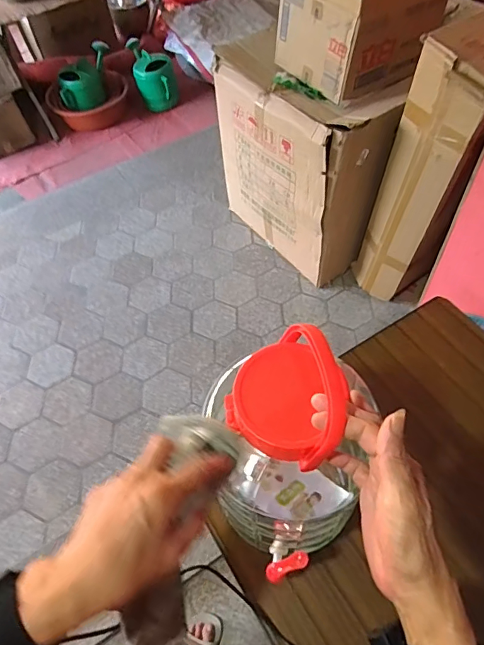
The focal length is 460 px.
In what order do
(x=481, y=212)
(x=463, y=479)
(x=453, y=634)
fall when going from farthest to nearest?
(x=481, y=212), (x=463, y=479), (x=453, y=634)

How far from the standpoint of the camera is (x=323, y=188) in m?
1.44

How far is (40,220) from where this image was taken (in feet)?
7.26

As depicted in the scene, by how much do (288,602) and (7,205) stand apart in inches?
93.59

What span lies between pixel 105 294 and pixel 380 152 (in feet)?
3.85

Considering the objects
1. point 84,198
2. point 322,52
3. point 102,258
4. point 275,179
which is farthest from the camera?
point 84,198

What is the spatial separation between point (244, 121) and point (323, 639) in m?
1.50

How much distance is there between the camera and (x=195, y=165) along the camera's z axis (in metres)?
2.30

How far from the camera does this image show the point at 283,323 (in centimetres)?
175.8

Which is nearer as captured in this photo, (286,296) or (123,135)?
(286,296)

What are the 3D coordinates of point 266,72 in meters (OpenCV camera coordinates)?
(0.083, -0.829, 1.523)

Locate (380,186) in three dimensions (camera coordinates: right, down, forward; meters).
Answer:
(0.446, -0.436, 1.472)

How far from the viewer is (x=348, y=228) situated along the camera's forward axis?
1.62m

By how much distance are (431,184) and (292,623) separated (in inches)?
44.45

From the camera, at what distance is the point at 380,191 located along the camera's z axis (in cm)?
148.1

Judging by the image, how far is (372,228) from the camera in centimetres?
159.2

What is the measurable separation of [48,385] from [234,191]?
3.509 ft

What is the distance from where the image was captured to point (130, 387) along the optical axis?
5.406 ft

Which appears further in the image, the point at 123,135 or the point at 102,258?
the point at 123,135

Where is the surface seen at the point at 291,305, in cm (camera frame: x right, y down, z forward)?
(19.4, -6.8, 179.6)

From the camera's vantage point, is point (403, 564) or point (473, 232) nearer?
point (403, 564)

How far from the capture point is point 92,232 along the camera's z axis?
210.1 cm

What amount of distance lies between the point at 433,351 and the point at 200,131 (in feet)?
6.99
